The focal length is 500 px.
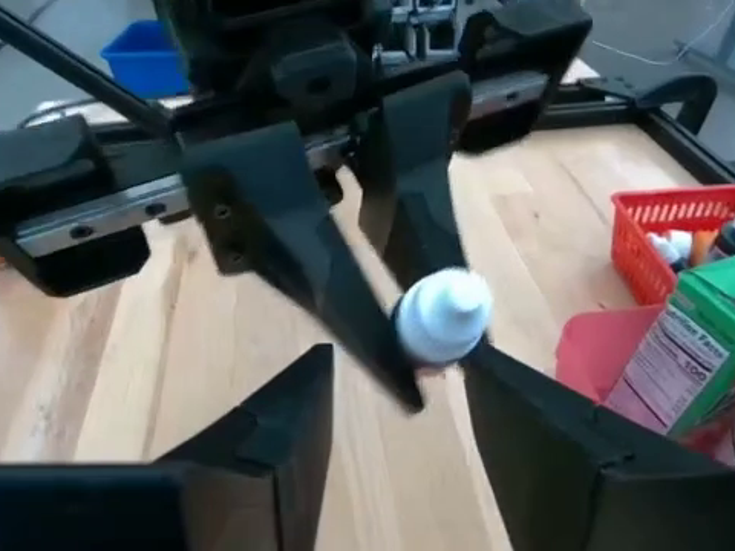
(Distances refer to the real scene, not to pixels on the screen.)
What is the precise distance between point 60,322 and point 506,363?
0.375 meters

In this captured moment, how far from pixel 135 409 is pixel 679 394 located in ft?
1.015

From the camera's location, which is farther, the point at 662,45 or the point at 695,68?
the point at 662,45

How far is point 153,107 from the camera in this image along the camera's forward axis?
0.489 m

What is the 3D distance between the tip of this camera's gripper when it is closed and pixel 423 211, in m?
0.042

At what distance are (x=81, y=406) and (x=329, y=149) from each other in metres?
0.270

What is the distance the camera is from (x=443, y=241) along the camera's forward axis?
0.426ft

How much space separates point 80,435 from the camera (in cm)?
30.1

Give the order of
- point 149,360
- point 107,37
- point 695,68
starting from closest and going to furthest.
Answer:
point 149,360, point 695,68, point 107,37

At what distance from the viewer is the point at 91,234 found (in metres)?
0.131

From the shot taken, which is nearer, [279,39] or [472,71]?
[279,39]

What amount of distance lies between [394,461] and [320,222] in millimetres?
207

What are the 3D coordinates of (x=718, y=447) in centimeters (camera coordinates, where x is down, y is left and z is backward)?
(8.8, -17.9, -25.7)

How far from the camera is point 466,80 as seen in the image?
0.447 feet

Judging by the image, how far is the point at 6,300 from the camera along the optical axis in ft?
1.252

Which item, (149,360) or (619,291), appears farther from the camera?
(619,291)

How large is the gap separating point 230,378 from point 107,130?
14.09 inches

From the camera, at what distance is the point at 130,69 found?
1849mm

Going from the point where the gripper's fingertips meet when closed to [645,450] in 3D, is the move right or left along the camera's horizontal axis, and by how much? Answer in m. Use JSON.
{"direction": "right", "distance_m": 0.028}

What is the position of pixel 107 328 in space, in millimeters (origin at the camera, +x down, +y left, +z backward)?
(39, 193, -362)

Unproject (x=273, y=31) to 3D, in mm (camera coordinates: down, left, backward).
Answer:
(-67, 26, -135)

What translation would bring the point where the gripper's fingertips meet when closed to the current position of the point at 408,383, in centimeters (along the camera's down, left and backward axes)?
(0.7, -0.3, -1.1)

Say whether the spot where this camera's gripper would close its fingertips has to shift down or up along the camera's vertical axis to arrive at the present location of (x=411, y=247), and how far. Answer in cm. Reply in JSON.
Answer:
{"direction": "up", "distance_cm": 2.7}

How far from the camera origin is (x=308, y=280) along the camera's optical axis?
0.397 feet

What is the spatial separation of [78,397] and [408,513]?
22.4 cm

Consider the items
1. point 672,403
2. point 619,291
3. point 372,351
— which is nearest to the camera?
point 372,351

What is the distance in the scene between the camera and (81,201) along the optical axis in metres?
0.125
